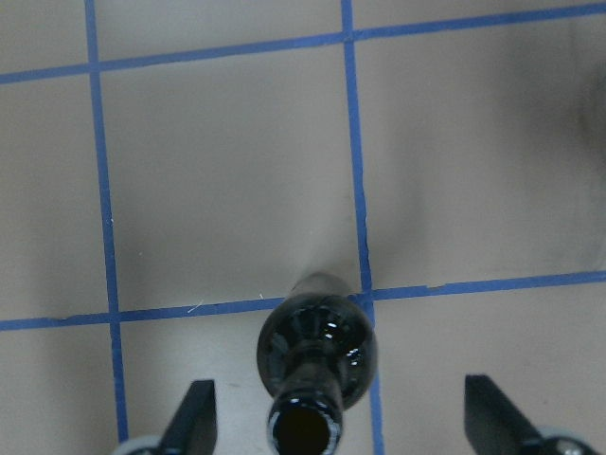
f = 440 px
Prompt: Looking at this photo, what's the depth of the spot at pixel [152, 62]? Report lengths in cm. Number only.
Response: 41.8

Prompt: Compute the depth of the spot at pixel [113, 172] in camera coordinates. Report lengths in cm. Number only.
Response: 42.0

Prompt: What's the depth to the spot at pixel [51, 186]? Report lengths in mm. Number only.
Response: 424

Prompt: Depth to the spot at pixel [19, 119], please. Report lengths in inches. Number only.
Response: 16.8

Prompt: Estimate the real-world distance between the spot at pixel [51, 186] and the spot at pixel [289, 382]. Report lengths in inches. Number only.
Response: 14.0

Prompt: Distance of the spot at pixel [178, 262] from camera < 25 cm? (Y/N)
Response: N.

